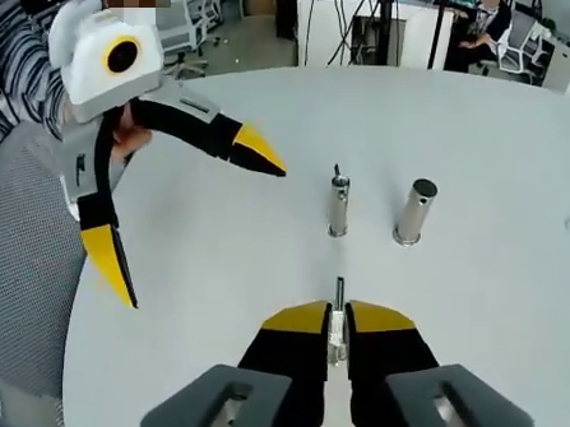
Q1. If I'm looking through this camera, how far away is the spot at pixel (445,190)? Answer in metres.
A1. Close to 0.251 metres.

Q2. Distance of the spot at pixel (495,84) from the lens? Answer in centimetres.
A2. 42.2 centimetres.

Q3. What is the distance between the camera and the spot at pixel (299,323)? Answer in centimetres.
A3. Roughly 9.6 centimetres.

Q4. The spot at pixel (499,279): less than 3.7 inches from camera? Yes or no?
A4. no

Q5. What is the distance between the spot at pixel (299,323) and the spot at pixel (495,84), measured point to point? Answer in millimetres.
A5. I'd say 659 millimetres.

